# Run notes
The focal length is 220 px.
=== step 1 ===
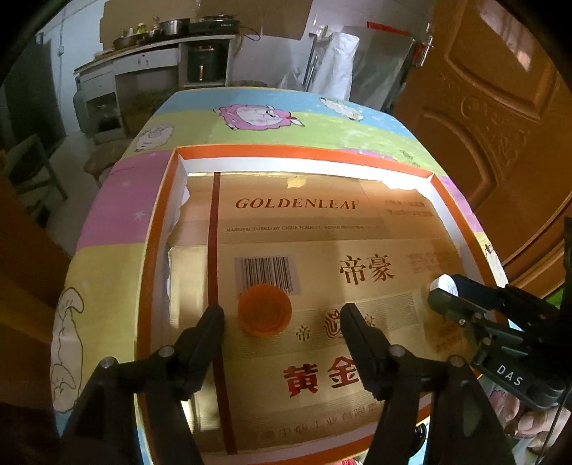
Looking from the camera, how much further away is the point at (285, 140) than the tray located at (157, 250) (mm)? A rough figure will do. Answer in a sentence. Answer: From the camera, the point at (285, 140) is more distant than the tray located at (157, 250) by 126 millimetres.
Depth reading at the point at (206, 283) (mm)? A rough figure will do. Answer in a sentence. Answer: The camera's distance to the point at (206, 283) comes out to 129 millimetres.
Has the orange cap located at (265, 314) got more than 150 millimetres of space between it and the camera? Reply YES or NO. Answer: NO
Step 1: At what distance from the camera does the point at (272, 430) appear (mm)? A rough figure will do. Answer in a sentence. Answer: The estimated depth of the point at (272, 430) from the camera is 93 millimetres.
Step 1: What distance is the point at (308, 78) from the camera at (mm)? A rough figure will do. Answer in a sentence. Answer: The point at (308, 78) sits 1284 millimetres from the camera.
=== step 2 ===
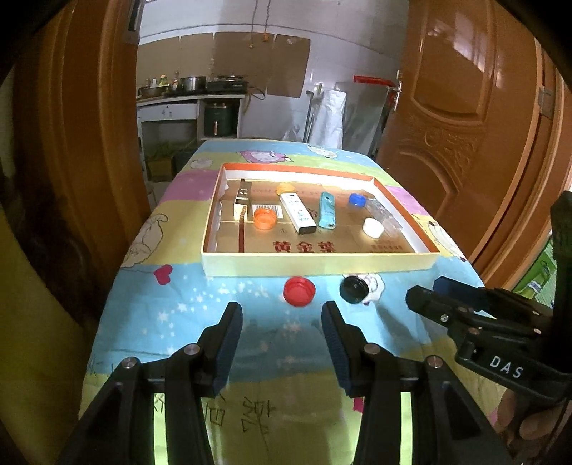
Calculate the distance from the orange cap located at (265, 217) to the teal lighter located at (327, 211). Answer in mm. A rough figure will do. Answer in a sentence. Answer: The distance from the orange cap located at (265, 217) to the teal lighter located at (327, 211) is 89 millimetres.
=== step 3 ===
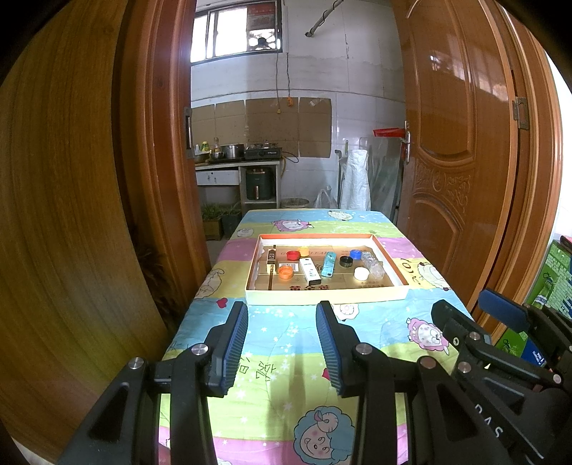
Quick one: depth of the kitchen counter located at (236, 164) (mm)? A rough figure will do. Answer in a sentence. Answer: The kitchen counter located at (236, 164) sits 1696 millimetres from the camera.
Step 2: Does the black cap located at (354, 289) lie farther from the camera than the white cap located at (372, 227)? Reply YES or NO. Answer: NO
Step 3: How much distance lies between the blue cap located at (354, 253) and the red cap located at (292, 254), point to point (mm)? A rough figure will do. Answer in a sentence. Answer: Going straight from the blue cap located at (354, 253) to the red cap located at (292, 254) covers 145 millimetres.
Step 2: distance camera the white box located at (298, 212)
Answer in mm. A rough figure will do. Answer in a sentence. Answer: The camera's distance to the white box located at (298, 212) comes out to 285 millimetres.
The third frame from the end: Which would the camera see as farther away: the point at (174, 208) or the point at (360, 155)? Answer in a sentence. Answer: Between the point at (174, 208) and the point at (360, 155), the more distant from the lens is the point at (360, 155).
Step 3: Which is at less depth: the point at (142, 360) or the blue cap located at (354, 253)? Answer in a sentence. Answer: When the point at (142, 360) and the blue cap located at (354, 253) are compared by distance to the camera, the closer is the point at (142, 360).
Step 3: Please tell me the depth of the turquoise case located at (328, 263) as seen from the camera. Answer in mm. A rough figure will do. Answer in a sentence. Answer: The picture puts the turquoise case located at (328, 263) at a depth of 452 millimetres.
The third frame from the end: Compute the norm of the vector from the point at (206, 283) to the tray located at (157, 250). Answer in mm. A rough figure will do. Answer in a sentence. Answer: distance from the point at (206, 283) to the tray located at (157, 250) is roughly 38 millimetres
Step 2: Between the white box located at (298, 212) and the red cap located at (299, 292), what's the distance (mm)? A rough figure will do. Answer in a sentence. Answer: The straight-line distance between the white box located at (298, 212) and the red cap located at (299, 292) is 120 millimetres.
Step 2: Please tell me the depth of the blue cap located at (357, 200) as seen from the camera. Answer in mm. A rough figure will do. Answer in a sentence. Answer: The distance from the camera to the blue cap located at (357, 200) is 351 millimetres.
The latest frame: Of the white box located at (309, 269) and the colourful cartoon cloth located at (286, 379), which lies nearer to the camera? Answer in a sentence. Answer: In the depth comparison of the white box located at (309, 269) and the colourful cartoon cloth located at (286, 379), the closer one is the colourful cartoon cloth.
